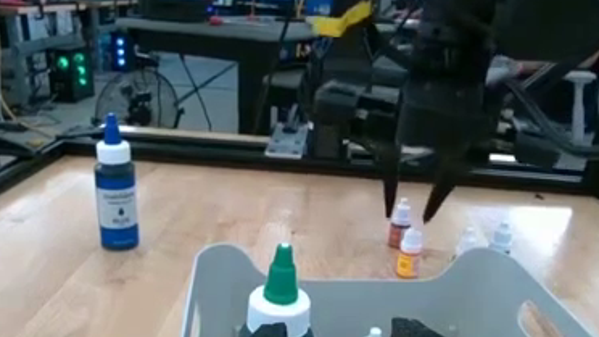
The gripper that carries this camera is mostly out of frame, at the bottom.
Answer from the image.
**Can you confirm the blue bottle @ (115,170) lies to the right of the end effector?
[A] Yes [B] No**
B

**Along the tool's pointing axis, how far past the tip is the blue bottle @ (115,170)?
[A] 0.328 m [B] 1.312 m [C] 2.624 m [D] 0.656 m**
A

